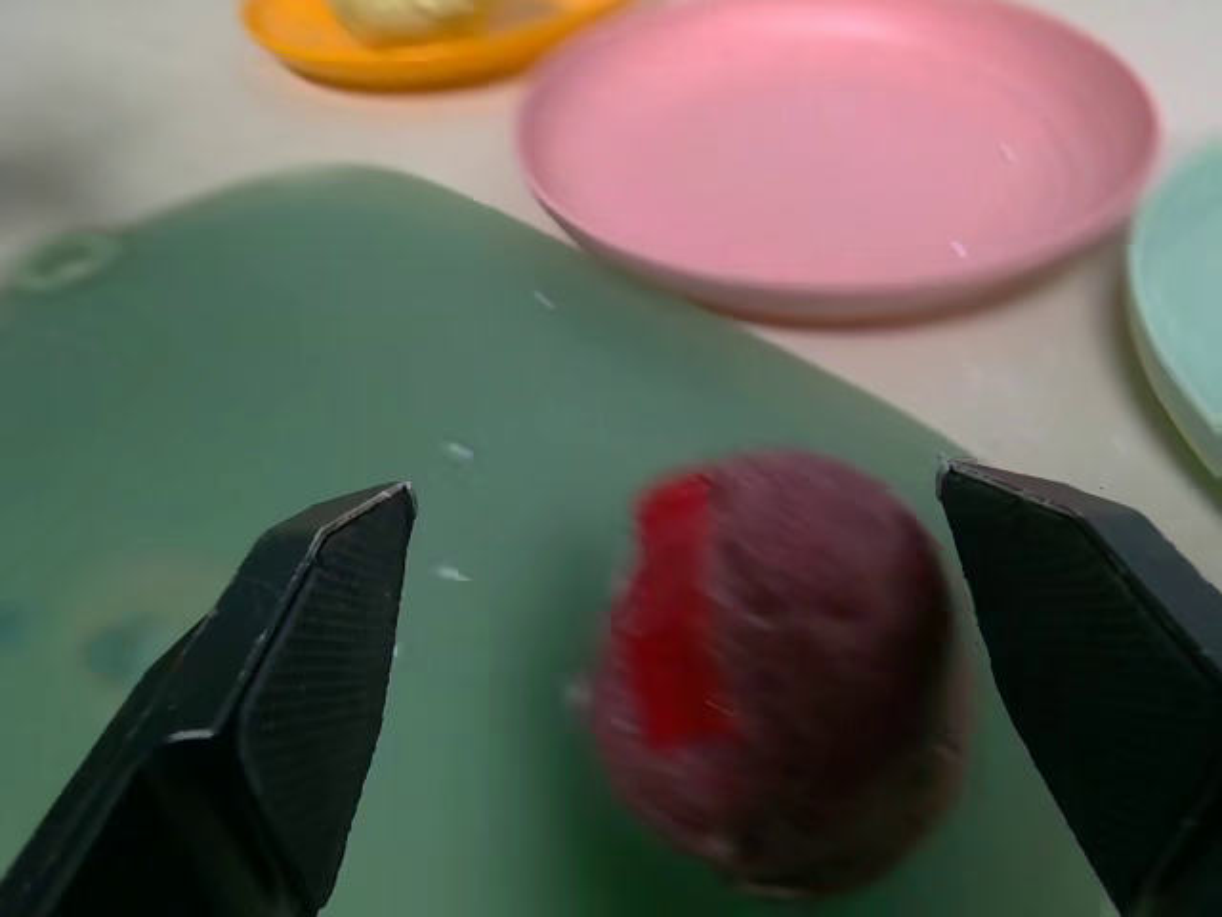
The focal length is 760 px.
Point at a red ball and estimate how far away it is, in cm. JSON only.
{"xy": [778, 686], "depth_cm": 8.7}
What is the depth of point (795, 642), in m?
0.088
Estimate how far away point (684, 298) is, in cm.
21.0
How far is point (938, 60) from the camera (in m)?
0.270
